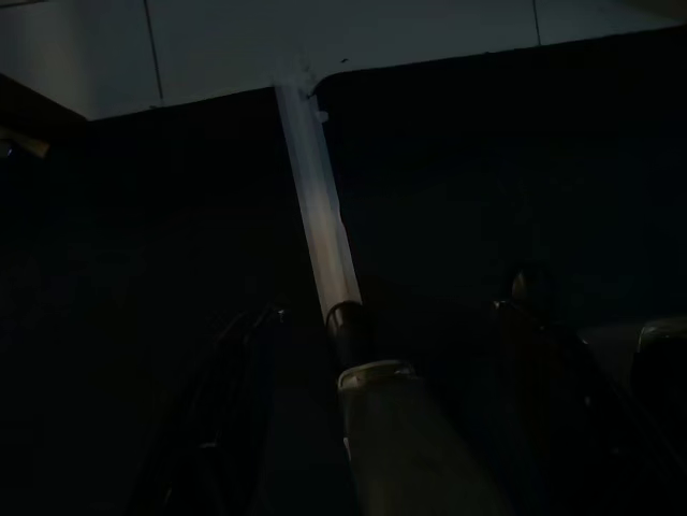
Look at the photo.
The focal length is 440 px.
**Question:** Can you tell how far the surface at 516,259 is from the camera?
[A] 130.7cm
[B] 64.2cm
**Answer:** [B]

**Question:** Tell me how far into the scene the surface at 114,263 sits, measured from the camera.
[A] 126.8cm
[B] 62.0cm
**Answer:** [B]

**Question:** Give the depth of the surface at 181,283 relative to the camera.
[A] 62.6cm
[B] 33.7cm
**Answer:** [A]

